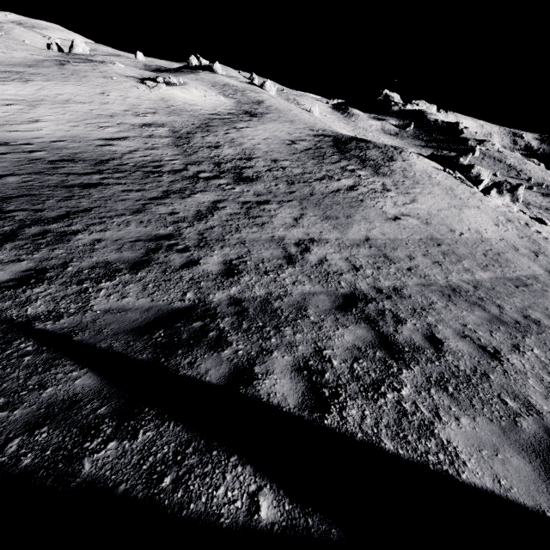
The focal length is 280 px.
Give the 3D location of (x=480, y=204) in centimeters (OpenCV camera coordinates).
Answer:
(1602, -545, 2141)

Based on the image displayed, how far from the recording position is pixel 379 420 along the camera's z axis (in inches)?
135

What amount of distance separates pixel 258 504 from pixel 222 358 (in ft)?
6.45

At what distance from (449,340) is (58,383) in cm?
663

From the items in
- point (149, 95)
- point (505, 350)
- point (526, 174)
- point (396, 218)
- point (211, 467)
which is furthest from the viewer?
point (526, 174)

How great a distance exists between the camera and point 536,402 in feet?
14.1

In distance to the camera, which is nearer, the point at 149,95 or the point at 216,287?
the point at 216,287

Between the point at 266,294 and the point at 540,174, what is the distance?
10533 centimetres

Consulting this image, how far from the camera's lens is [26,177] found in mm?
11742

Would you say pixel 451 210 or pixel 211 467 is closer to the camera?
pixel 211 467

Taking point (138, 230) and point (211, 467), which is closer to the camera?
point (211, 467)

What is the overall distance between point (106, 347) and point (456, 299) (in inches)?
341

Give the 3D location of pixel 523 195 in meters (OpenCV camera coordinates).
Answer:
(53.32, -17.04, 58.94)

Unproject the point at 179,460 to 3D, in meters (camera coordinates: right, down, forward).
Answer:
(-0.89, 1.73, 2.56)

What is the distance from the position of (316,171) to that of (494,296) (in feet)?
52.1

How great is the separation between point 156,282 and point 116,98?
1274 inches

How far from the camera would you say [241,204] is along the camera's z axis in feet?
42.1

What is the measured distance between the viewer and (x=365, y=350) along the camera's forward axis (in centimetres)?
487

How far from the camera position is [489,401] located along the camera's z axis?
4.15 metres

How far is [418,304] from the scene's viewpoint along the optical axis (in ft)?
23.5

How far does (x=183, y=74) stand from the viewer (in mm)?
57156

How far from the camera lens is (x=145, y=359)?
383cm

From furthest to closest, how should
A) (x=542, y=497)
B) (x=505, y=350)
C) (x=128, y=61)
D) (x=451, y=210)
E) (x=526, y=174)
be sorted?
(x=526, y=174)
(x=128, y=61)
(x=451, y=210)
(x=505, y=350)
(x=542, y=497)
